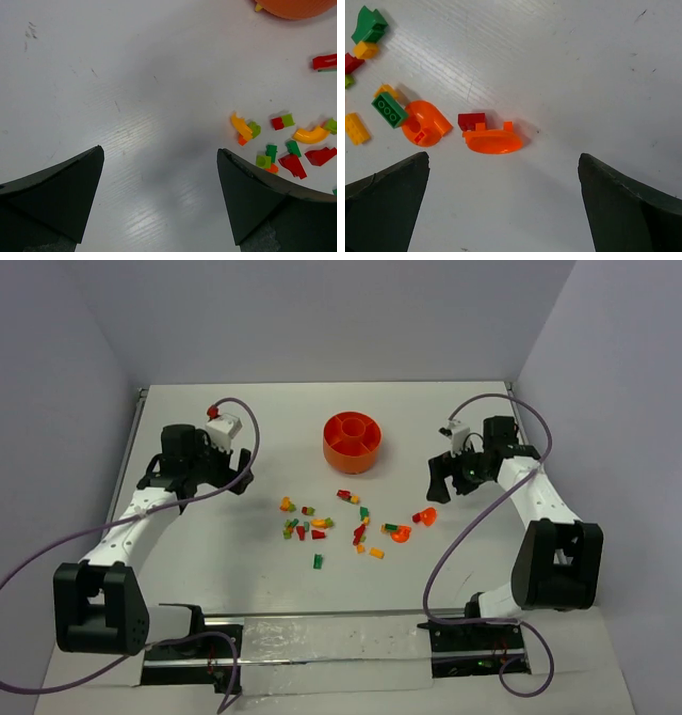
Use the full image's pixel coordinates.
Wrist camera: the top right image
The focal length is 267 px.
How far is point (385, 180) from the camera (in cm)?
10.0
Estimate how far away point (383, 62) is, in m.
0.261
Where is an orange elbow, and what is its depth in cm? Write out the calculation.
Pixel: (425, 123)
Edge pixels: (406, 107), (439, 140)
Size in the image = sqrt((439 - 406)^2 + (140 - 107)^2) = 47 px
Physical size ≈ 4.6 cm
Depth = focal length * physical size / size in the image = 267 * 4.6 / 47 = 26.1 cm
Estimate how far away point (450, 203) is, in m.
0.278
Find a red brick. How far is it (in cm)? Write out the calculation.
Pixel: (472, 121)
Edge pixels: (458, 122), (485, 121)
Size in the image = sqrt((485 - 458)^2 + (122 - 121)^2) = 27 px
Physical size ≈ 2.4 cm
Depth = focal length * physical size / size in the image = 267 * 2.4 / 27 = 23.7 cm
